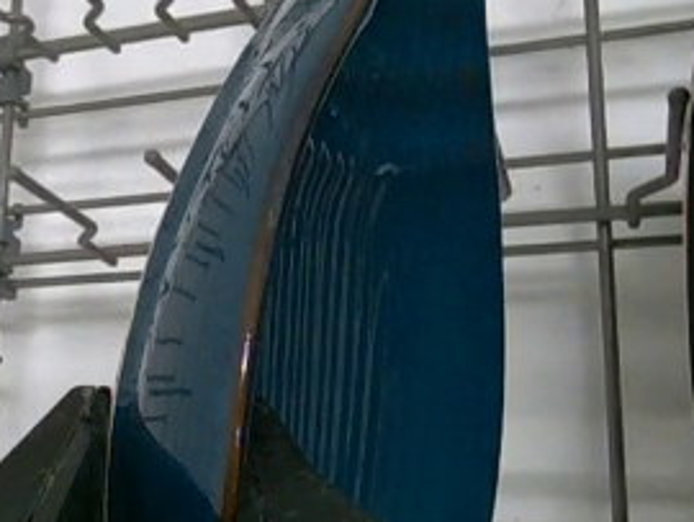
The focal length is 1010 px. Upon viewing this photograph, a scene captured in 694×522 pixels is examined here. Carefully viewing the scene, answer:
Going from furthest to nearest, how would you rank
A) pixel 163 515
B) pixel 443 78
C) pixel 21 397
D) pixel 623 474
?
pixel 21 397, pixel 623 474, pixel 443 78, pixel 163 515

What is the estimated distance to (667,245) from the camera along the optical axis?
316 millimetres

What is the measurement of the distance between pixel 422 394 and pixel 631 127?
16.0cm

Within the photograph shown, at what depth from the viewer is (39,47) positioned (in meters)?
0.38

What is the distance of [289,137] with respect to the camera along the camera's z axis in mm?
120

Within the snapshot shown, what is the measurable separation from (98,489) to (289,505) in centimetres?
1.9

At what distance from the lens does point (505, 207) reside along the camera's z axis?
1.107ft

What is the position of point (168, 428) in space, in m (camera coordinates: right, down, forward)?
(-0.020, 0.018, 0.109)

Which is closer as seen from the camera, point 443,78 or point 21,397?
point 443,78

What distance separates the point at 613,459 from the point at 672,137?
0.10 metres

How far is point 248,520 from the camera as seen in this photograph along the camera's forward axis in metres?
0.09

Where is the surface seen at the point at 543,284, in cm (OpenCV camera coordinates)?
(6.1, 0.8, 33.2)

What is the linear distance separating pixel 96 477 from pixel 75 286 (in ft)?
0.90

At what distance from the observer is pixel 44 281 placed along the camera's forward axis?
363 millimetres

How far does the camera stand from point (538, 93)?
13.45 inches

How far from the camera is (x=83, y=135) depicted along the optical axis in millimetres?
378

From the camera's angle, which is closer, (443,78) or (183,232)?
(183,232)

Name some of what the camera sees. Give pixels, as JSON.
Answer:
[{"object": "dark blue plate", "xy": [381, 258]}]
